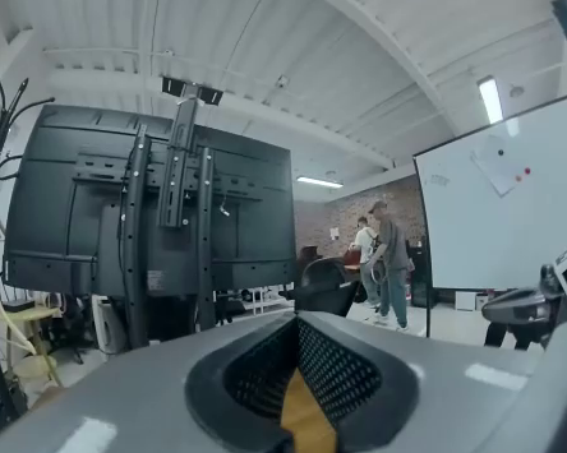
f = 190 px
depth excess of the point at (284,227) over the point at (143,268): 33 cm
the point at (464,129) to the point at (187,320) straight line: 367 cm
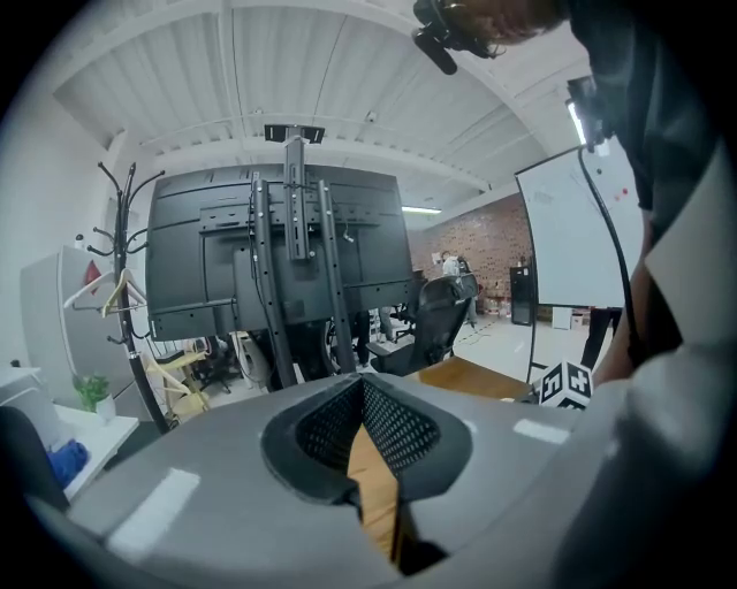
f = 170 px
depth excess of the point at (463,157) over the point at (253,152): 63 cm
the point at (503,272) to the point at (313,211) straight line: 364 cm
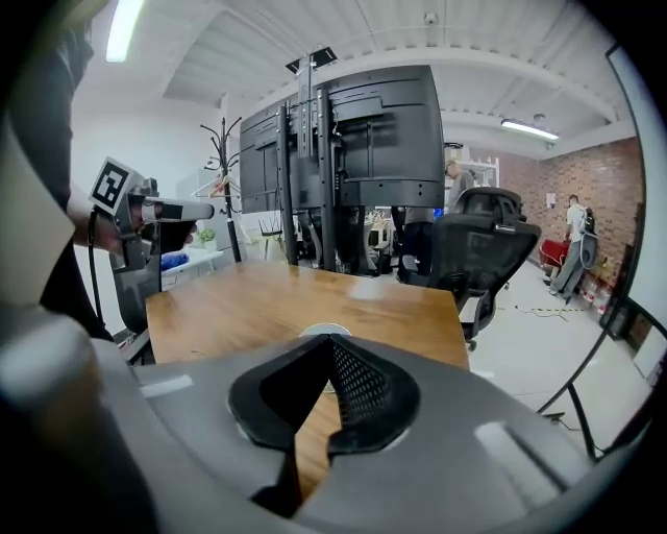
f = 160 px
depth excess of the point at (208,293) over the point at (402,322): 15 cm
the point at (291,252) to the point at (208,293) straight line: 39 cm
